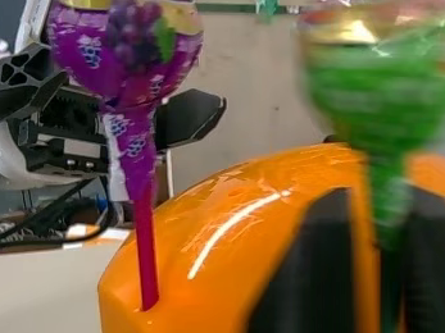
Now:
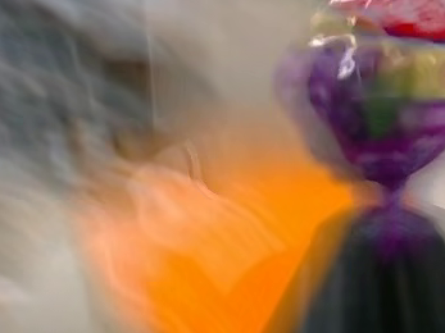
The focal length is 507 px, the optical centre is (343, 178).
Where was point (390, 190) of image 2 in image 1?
on the gripper
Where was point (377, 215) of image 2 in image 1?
on the gripper
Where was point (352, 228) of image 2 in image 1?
on the gripper
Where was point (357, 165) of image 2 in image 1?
moved
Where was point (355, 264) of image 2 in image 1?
on the gripper
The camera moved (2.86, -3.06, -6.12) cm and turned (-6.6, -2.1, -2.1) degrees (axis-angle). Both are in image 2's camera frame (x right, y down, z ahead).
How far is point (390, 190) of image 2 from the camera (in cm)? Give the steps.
In image 1: it moves with the camera, so can't triangulate
Estimated depth ~ 9.4 cm
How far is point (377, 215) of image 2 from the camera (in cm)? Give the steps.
In image 1: it moves with the camera, so can't triangulate
Estimated depth ~ 8.7 cm
